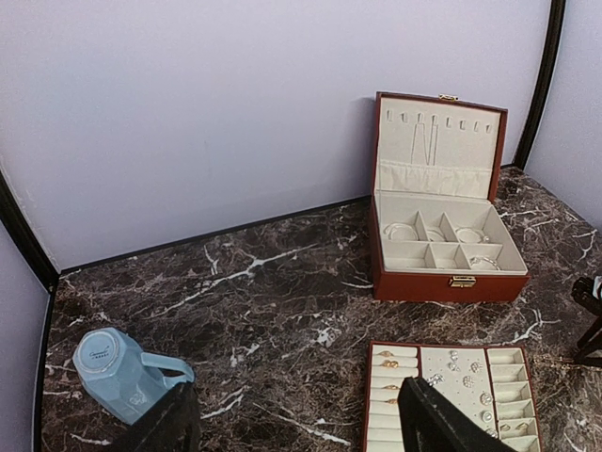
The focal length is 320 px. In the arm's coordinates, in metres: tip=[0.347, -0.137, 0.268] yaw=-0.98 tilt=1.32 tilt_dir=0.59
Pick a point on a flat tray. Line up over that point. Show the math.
Flat tray: at (503, 356)
Spot straight below the gripper: below the image
Gap right in the image ≈ 0.258 m
Gap up in the image ≈ 0.116 m
Image right, in the arm's axes = (cos(yaw), sin(yaw)) = (cos(-0.98), sin(-0.98)) = (0.557, -0.830)
Image up, in the arm's axes = (-sin(yaw), cos(yaw)) = (0.830, 0.557)
Move = gap right × image right + gap up × image up = 0.258 × (0.557, -0.830) + 0.116 × (0.830, 0.557) = (0.240, -0.150) m
Target = tip + move = (0.347, -0.137) + (0.240, -0.150) = (0.587, -0.287) m
Length of the move = √(0.240² + (-0.150)²) = 0.283 m
Already lined up (within 0.02 m)? 0.283 ≥ 0.02, so no
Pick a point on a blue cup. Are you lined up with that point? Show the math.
Blue cup: at (114, 372)
Spot straight below the gripper: below the image
Gap right in the image ≈ -0.168 m
Gap up in the image ≈ 0.068 m
Image right, in the arm's axes = (cos(yaw), sin(yaw)) = (cos(-0.98), sin(-0.98)) = (0.557, -0.830)
Image up, in the arm's axes = (-sin(yaw), cos(yaw)) = (0.830, 0.557)
Move = gap right × image right + gap up × image up = -0.168 × (0.557, -0.830) + 0.068 × (0.830, 0.557) = (-0.037, 0.177) m
Target = tip + move = (0.347, -0.137) + (-0.037, 0.177) = (0.310, 0.040) m
Length of the move = √((-0.037)² + 0.177²) = 0.181 m
Lined up (within 0.02 m)? 0.181 ≥ 0.02, so no
